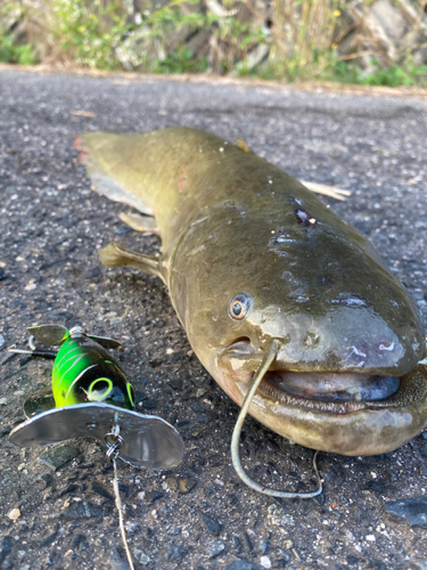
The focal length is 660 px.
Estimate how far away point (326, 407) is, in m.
0.206
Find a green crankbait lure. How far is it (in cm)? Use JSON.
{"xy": [93, 402], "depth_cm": 19.9}
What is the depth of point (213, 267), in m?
0.255
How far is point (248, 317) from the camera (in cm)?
22.4
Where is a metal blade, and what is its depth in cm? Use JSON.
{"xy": [100, 422], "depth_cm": 20.5}
